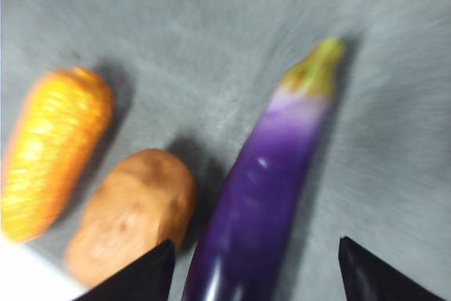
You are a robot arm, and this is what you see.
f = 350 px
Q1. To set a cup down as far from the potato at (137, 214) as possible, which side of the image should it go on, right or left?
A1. right

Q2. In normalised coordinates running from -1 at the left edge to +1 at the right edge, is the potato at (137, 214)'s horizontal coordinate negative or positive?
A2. negative

